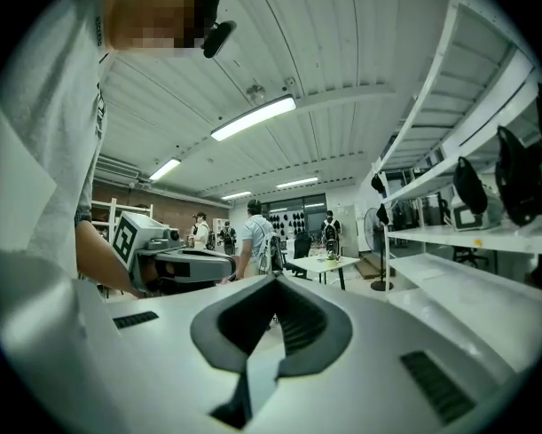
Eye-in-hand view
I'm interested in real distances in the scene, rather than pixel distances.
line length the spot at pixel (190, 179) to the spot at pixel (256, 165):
2.11 m
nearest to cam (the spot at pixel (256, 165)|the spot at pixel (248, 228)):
the spot at pixel (248, 228)
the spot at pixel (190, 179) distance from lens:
3.60 m
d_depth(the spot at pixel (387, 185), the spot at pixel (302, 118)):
2.02 m
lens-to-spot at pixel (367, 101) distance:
1.27 m
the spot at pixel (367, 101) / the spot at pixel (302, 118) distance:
1.05 m
